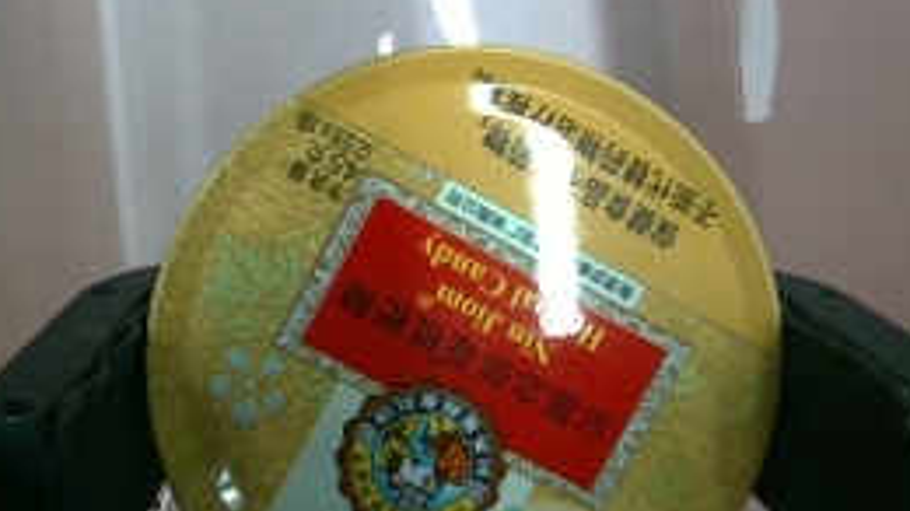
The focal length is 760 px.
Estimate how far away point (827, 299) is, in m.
0.085
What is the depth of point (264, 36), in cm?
19.1
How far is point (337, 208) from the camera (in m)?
0.078
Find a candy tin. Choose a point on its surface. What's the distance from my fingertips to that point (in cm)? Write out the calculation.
Where the fingertips would meet: pixel (443, 306), depth ≈ 11.2 cm
Candy tin: pixel (463, 334), depth ≈ 8.0 cm
Forward = object depth − fingertip depth = 8.0 − 11.2 = -3.2 cm
Right of the fingertips ≈ 0.0 cm
Down from the fingertips ≈ 0.1 cm
Straight-line distance = √(forward² + right² + down²) = √((-3.2)² + 0.0² + 0.1²) = 3.2 cm
